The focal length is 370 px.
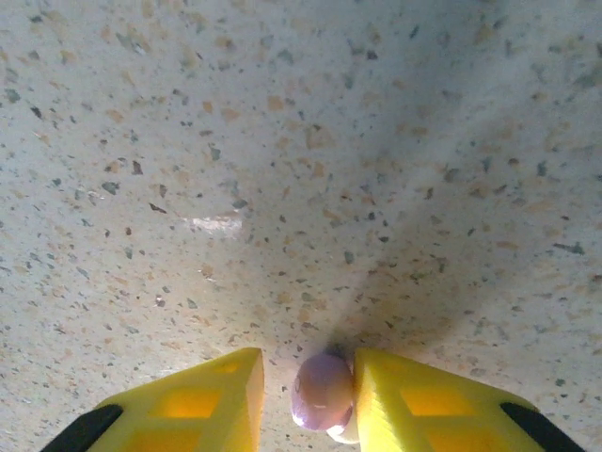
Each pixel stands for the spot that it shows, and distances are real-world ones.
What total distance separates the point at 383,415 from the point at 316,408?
28 mm

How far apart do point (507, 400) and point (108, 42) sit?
0.316ft

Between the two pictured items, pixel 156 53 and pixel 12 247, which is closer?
pixel 156 53

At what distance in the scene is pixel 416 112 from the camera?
0.062 metres

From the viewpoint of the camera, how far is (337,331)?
3.64 inches

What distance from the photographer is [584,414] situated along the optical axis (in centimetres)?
8.8

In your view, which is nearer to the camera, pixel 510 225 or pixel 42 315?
pixel 510 225

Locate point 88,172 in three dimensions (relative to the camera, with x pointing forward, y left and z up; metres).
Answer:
(0.084, 0.049, 0.013)

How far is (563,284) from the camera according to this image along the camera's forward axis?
0.237 feet

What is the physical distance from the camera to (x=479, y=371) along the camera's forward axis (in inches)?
3.49

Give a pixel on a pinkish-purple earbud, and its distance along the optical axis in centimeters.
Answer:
[320,391], 8.7 centimeters

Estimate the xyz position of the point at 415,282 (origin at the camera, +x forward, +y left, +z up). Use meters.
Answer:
(0.080, -0.025, -0.012)

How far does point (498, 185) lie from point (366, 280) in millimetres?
33

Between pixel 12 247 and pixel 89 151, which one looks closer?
pixel 89 151

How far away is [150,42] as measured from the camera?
6.6 cm

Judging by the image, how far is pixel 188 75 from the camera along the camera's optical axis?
6.8 cm

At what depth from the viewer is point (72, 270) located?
4.05 inches
